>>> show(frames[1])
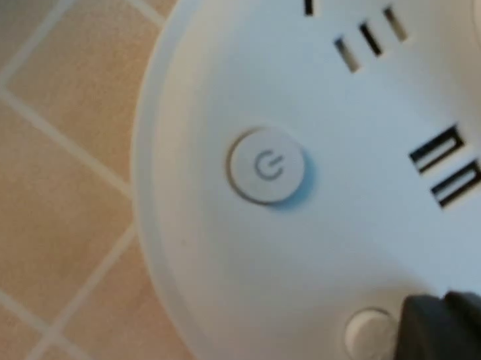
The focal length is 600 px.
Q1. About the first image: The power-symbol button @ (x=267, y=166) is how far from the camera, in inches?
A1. roughly 4.5 inches

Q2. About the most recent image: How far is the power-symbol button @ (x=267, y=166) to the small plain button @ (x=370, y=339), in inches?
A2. roughly 1.5 inches

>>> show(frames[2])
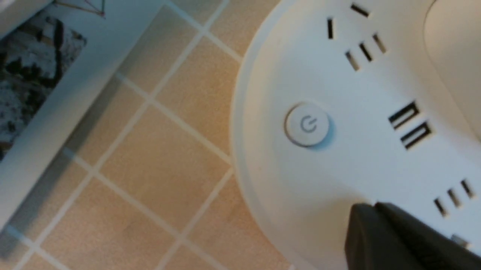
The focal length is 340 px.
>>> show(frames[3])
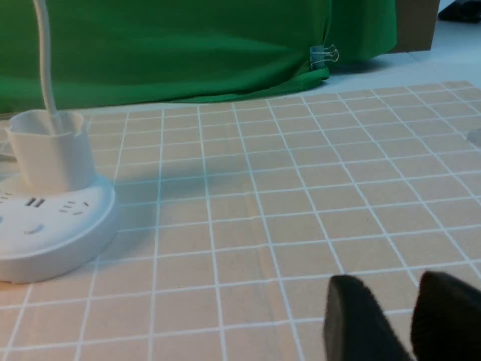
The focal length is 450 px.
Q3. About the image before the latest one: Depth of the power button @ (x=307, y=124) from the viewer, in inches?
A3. roughly 4.5 inches

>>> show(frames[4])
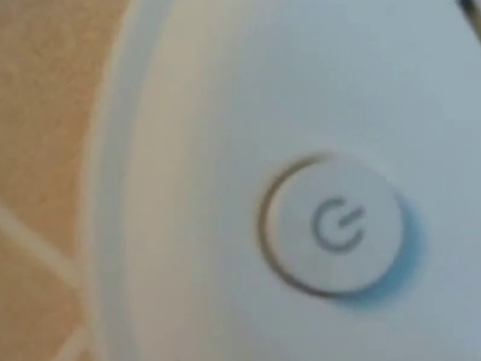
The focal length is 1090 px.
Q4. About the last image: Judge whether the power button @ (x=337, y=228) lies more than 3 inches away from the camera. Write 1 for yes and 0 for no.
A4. 1

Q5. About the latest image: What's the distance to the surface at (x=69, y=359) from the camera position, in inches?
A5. roughly 5.5 inches

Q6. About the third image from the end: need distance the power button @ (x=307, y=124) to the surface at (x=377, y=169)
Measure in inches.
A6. roughly 1.2 inches

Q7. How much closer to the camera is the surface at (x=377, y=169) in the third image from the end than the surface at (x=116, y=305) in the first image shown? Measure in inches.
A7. 0.8 inches

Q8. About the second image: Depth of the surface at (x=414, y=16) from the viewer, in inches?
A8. roughly 4.8 inches

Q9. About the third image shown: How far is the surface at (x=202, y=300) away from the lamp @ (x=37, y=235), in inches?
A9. roughly 5.4 inches

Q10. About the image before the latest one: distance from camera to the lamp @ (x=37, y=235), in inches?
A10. roughly 13.4 inches

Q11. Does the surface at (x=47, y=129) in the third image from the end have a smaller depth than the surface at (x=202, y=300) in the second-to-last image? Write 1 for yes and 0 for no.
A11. 1

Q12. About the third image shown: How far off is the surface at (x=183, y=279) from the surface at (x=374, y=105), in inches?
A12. roughly 13.8 inches

